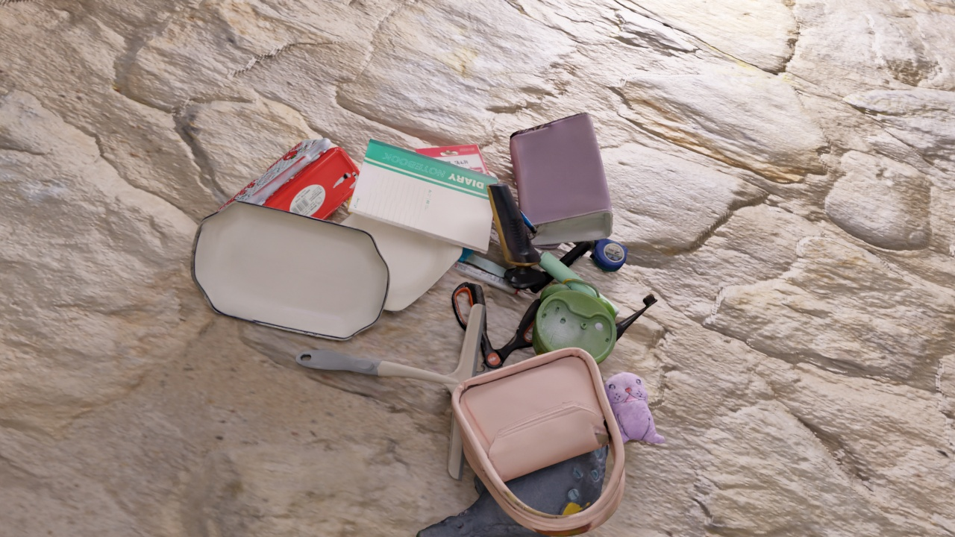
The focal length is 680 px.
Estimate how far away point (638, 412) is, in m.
0.950
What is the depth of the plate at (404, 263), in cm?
100.7
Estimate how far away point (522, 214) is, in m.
1.062
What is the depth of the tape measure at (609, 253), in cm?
110.0
